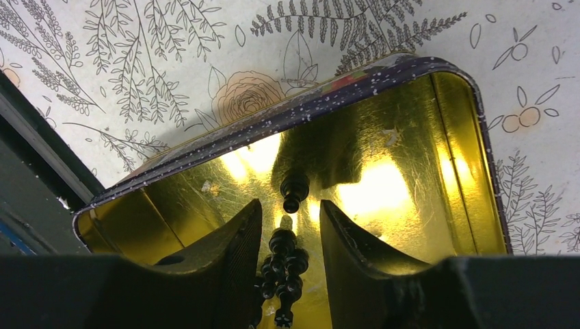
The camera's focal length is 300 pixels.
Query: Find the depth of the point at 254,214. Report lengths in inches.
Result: 4.8in, roughly.
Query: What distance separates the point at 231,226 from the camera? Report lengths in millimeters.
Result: About 102mm.
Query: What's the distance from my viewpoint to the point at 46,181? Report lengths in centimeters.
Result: That's 19.4cm.
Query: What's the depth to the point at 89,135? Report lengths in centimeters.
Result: The depth is 17.3cm.
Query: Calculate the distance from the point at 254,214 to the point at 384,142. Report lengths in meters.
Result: Approximately 0.075m.
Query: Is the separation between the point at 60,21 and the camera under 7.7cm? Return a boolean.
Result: False
